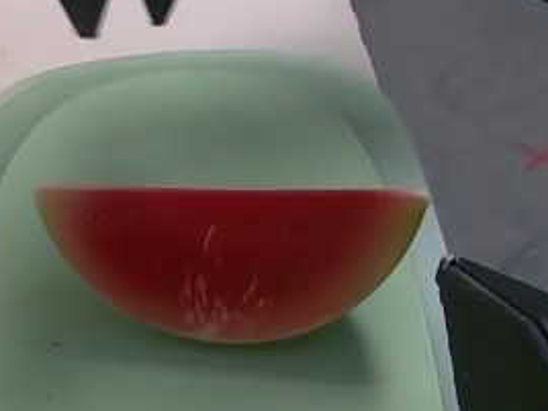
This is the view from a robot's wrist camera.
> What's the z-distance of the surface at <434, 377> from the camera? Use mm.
Around 301 millimetres.
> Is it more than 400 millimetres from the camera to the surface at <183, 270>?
No.
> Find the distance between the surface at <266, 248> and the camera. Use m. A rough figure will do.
The depth is 0.27 metres.
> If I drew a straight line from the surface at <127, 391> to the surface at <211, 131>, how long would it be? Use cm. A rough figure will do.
Roughly 15 centimetres.
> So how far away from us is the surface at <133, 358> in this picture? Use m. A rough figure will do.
I'd estimate 0.30 metres.
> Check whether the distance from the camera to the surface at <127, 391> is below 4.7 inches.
No.
